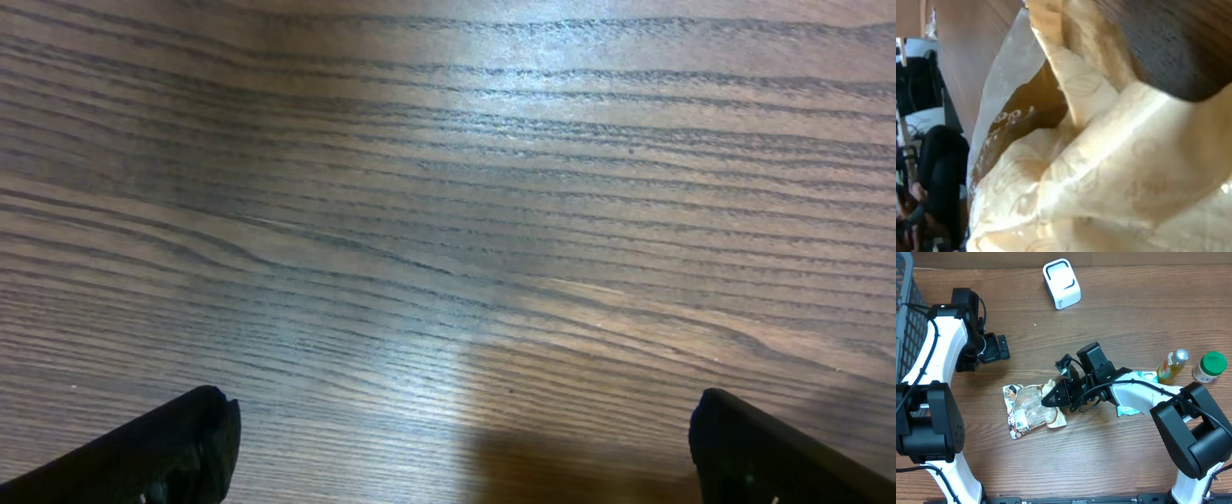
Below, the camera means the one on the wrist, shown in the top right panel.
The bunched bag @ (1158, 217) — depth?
6.7 cm

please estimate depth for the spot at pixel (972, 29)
50.5 cm

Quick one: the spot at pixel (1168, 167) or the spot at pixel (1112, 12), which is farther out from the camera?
The spot at pixel (1112, 12)

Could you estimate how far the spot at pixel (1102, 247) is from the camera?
6.8 cm

